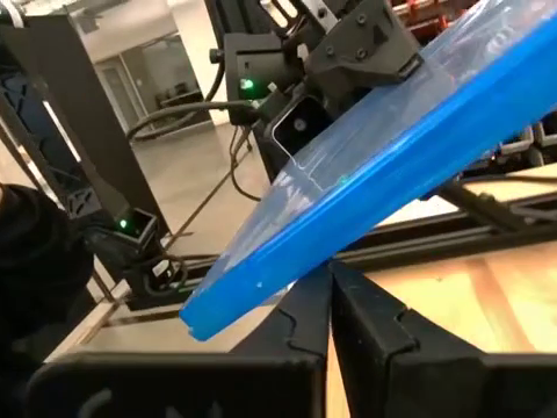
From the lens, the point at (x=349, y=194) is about 3.5 in away.
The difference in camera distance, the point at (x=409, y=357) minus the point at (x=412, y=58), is -4.5 in.
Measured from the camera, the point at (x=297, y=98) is 10.2 in away.
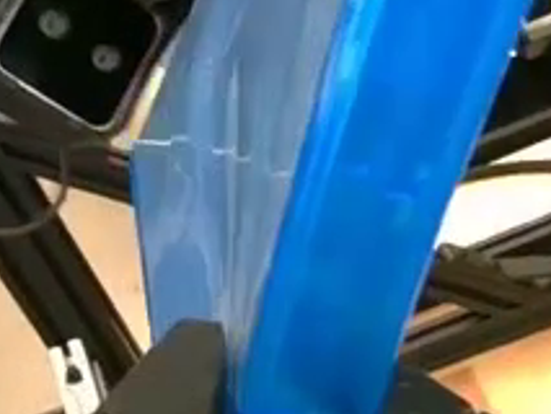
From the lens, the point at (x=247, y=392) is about 3.1 in away.
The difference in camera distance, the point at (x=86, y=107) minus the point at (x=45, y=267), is -7.2 in.
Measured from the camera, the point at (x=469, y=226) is 22.0 in away.
